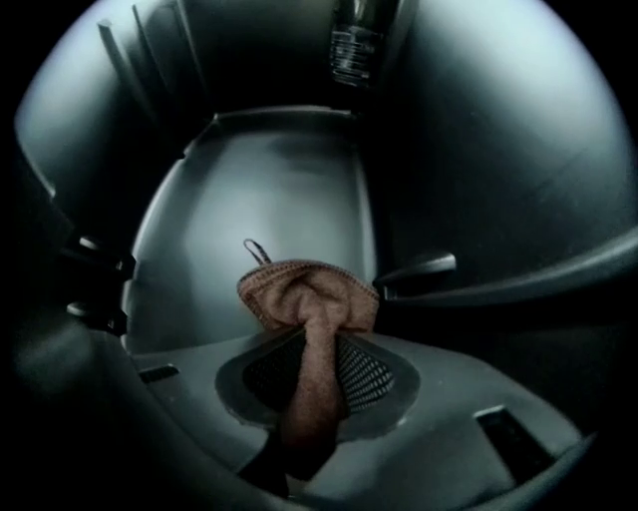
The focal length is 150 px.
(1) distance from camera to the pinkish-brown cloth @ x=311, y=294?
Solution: Looks like 0.111 m.
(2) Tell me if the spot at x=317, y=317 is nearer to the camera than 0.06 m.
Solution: No
